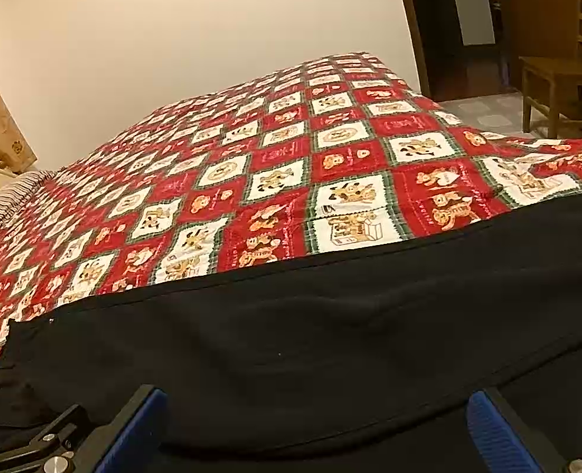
camera-to-point (137, 98) minus camera-to-point (418, 301) (millimeters)? Format: JSON
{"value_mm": 1813}
quick q: point (421, 201) farther from cam than point (41, 145)? Format: JSON
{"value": false}
Work out whether point (236, 178) or point (117, 97) is the more distant one. Format: JSON
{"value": "point (117, 97)"}
